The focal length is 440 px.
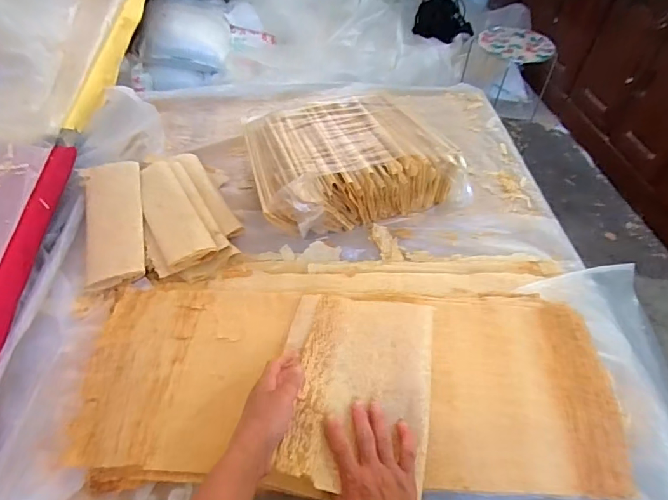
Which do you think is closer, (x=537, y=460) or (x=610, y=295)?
(x=537, y=460)

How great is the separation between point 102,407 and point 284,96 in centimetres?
88.2

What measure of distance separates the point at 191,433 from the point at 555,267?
0.663 m

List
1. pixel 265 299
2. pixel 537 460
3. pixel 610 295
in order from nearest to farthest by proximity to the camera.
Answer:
pixel 537 460
pixel 265 299
pixel 610 295

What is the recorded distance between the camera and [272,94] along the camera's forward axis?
1.188 metres

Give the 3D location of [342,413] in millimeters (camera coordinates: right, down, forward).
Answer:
(11, 211, 568)

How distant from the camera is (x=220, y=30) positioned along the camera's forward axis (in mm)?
1943

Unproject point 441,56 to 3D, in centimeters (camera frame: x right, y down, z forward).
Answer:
(43.9, -78.9, 179.9)

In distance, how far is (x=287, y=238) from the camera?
0.808 metres

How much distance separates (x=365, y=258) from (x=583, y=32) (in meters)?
1.535

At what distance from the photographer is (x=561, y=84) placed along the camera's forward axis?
185.3 cm

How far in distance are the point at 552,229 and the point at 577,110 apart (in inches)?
48.79

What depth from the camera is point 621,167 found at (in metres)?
1.628

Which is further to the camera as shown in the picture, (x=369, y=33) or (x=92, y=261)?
(x=369, y=33)

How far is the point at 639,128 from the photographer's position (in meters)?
1.523

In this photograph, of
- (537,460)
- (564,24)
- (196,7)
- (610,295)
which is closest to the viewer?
(537,460)

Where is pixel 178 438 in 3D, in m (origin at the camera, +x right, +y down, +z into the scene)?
(-0.192, 0.232, 0.542)

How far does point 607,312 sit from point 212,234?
0.671 m

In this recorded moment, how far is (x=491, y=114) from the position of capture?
1118mm

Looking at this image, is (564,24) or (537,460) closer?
(537,460)

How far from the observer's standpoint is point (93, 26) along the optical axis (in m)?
1.103

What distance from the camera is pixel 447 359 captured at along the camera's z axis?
2.052 ft

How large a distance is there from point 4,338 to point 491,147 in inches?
39.06
